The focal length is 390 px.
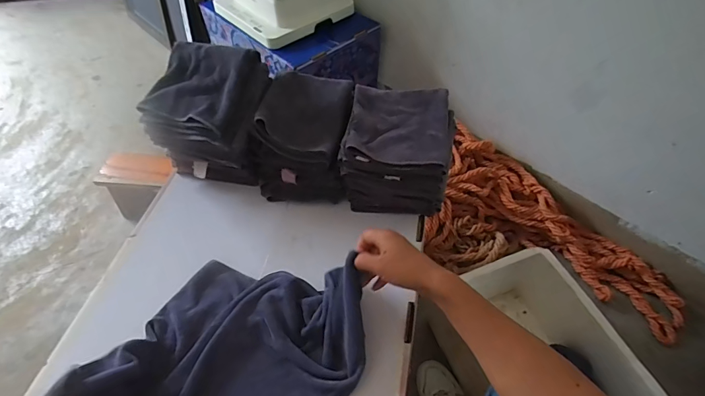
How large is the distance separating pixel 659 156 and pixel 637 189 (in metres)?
0.163

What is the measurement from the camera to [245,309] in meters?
0.556

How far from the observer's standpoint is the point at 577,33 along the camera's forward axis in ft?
2.909

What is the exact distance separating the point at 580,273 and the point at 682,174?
33.7 centimetres

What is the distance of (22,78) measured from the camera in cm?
175.6

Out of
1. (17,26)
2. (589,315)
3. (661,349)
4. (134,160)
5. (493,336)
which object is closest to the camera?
(493,336)

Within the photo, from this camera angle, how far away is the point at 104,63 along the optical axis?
72.27 inches

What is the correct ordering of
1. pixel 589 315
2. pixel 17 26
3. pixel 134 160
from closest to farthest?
pixel 589 315
pixel 134 160
pixel 17 26

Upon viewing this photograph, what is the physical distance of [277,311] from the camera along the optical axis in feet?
1.830

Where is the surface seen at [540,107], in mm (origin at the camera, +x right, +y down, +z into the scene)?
(568, -274, 1166)

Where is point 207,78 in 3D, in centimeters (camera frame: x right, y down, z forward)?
(-24.3, -20.1, 64.6)

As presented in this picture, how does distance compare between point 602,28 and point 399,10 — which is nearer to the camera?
point 602,28

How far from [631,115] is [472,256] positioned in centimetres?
50.9

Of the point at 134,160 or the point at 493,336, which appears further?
the point at 134,160

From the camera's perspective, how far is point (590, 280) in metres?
1.038

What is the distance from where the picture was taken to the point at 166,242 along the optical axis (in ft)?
2.242

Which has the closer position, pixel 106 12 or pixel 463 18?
pixel 463 18

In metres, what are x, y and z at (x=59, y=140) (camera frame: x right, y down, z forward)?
(-1.109, -0.216, 1.461)

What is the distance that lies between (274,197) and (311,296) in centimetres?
21.6

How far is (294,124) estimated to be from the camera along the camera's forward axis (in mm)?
640

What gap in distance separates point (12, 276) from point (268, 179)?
0.936m

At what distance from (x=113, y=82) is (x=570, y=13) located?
1.782m

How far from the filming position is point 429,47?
1.212 metres
